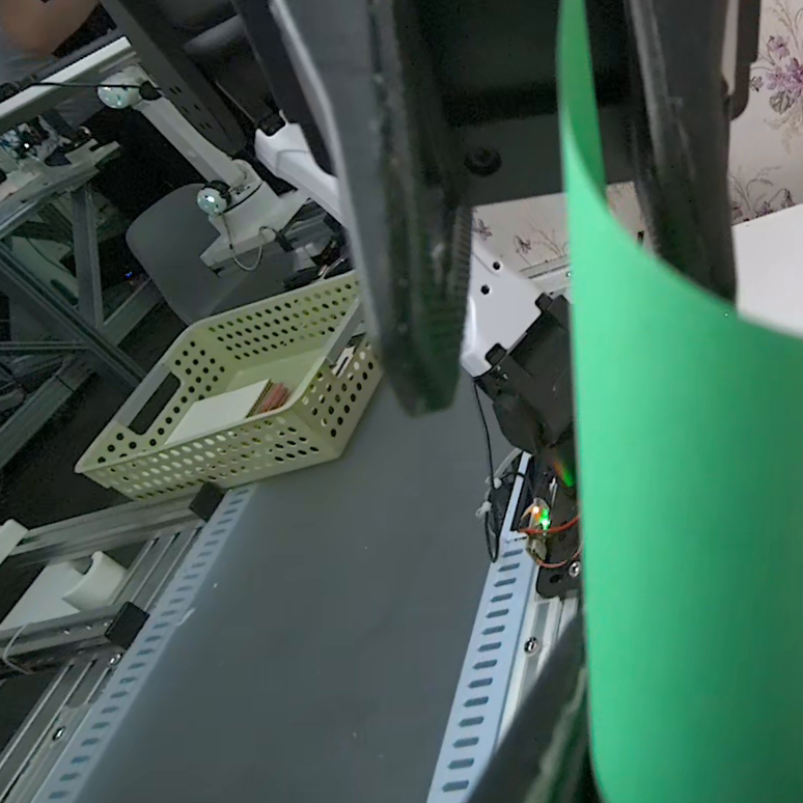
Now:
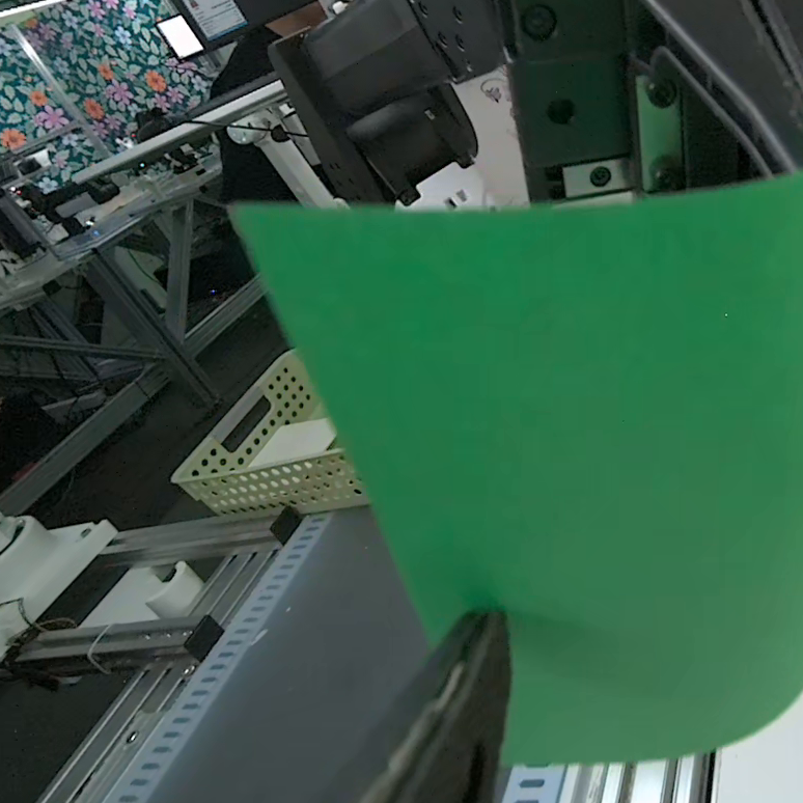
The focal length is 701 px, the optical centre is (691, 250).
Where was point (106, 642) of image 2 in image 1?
[22, 643]
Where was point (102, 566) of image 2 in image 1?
[13, 568]
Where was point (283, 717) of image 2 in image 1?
[216, 692]
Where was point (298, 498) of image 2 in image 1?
[217, 473]
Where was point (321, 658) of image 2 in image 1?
[252, 629]
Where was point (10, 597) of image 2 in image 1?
out of view
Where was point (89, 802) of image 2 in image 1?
out of view
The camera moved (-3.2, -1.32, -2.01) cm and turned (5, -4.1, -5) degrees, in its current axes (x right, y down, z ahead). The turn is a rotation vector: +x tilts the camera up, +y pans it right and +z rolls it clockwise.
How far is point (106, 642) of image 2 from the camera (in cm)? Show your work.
Same point in image 1: (22, 643)
Lens distortion: small, but non-square pixels can throw off triangulation
Depth ≈ 68.4 cm
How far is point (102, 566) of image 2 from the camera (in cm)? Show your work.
Same point in image 1: (13, 568)
Lens distortion: small, but non-square pixels can throw off triangulation
Depth ≈ 80.7 cm
